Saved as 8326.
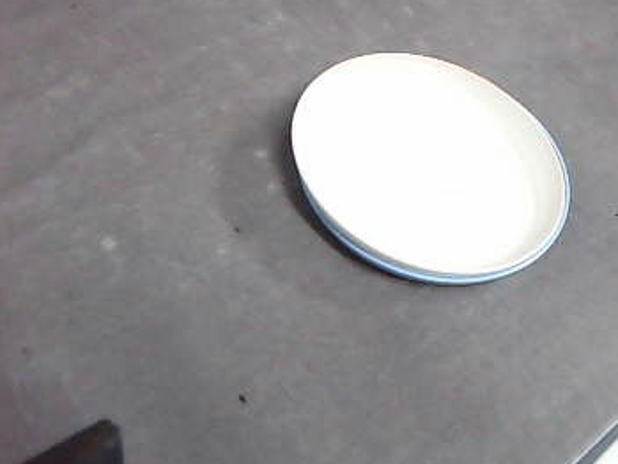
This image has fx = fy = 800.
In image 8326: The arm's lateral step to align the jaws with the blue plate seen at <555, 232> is 9.1 cm right.
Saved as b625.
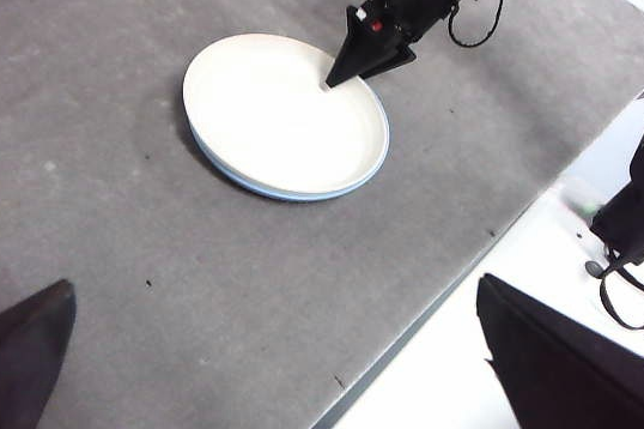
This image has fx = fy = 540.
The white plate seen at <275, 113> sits 42.5 cm from the gripper's fingertips.
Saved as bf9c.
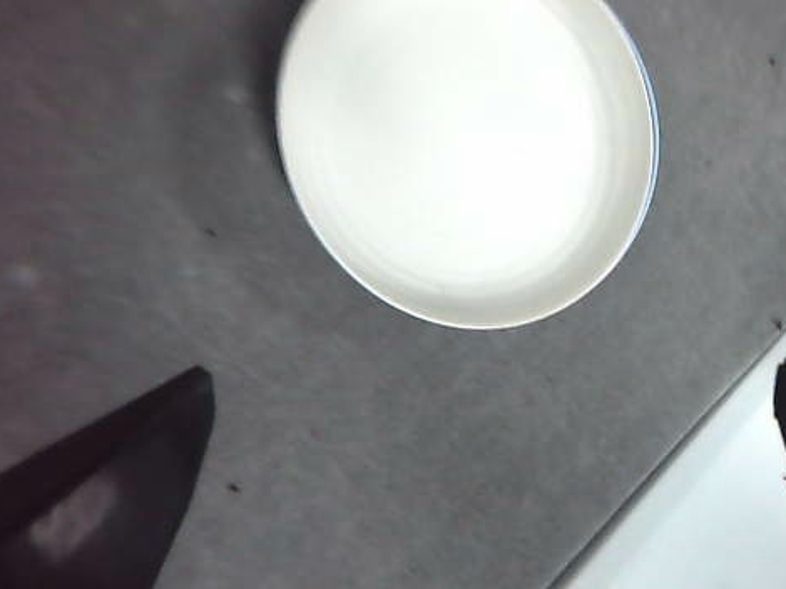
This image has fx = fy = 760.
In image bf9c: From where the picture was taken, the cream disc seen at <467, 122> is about 40.5 cm away.
